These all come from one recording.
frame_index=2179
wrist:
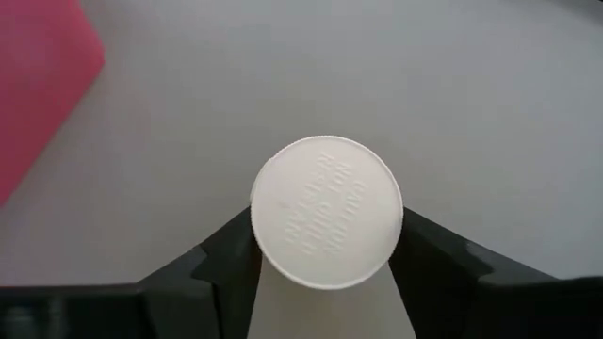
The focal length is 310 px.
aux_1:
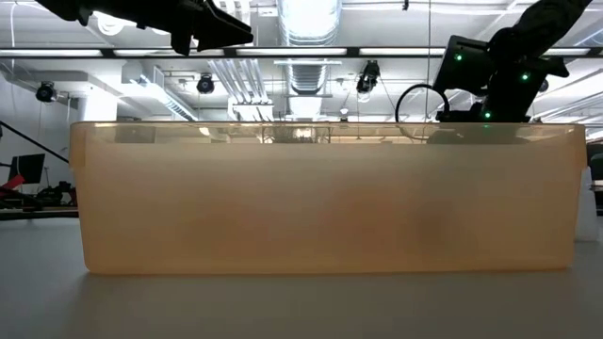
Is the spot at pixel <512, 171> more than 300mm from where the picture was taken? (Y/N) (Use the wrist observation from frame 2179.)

N

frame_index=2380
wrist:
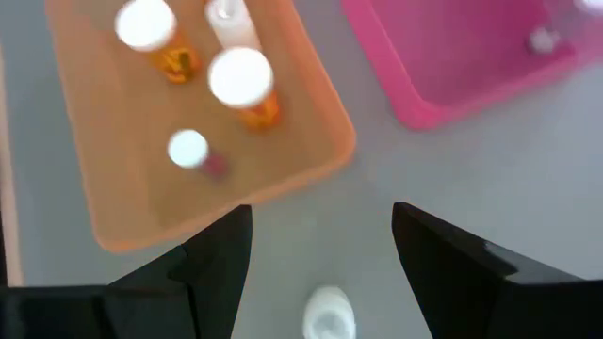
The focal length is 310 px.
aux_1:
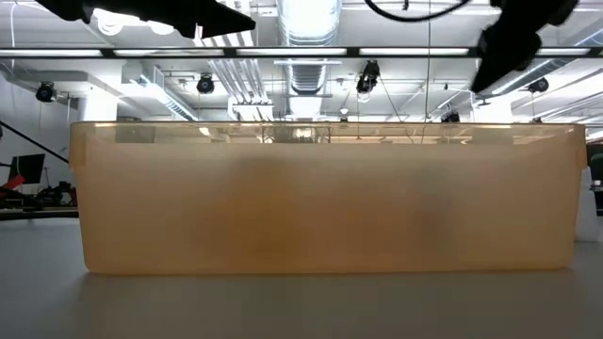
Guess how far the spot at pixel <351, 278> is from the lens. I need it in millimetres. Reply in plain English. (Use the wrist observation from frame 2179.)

About 87mm from the camera.

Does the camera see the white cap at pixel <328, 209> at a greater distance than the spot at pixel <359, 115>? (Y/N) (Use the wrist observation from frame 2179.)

N

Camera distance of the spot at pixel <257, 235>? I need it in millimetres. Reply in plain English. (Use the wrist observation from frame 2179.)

About 87mm.

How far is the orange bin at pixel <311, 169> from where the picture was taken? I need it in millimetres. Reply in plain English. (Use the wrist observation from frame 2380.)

The orange bin at pixel <311, 169> sits about 266mm away.

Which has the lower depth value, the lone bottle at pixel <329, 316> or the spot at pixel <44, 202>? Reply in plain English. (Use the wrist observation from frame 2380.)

It looks like the lone bottle at pixel <329, 316> is nearer.

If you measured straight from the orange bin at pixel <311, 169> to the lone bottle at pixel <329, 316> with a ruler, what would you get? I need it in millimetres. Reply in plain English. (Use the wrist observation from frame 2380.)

About 119mm, straight-line.

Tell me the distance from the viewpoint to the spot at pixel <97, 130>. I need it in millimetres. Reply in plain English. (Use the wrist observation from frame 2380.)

Around 255mm.

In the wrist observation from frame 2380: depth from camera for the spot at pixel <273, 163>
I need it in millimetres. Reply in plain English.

It's 271mm away.

